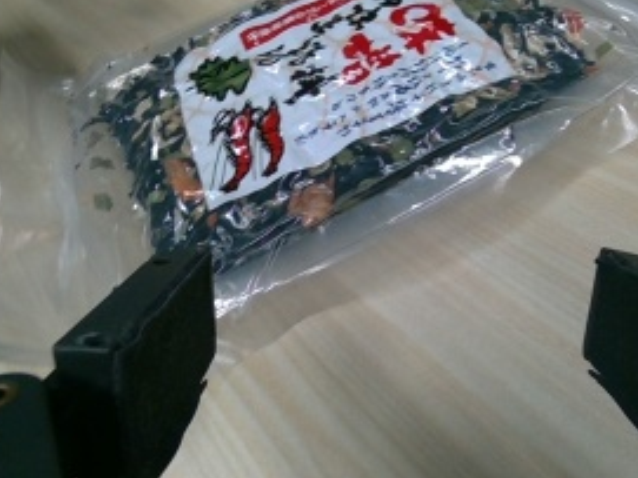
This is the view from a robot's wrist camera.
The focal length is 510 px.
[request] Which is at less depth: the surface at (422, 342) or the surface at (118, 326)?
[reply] The surface at (118, 326).
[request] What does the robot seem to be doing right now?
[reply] Probably reaching to grasp a package.
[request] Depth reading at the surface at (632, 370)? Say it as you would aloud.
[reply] Eight centimetres.
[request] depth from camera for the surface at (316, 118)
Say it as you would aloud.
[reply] Nineteen centimetres.
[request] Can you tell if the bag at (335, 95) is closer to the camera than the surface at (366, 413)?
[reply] No.
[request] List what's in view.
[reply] Clear bag of dried food with a label, two black gripper jaws, light wood-look surface.
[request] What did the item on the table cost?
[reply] Can't tell from the photo.
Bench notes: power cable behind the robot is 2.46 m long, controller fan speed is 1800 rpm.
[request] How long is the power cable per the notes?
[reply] 2.46 m
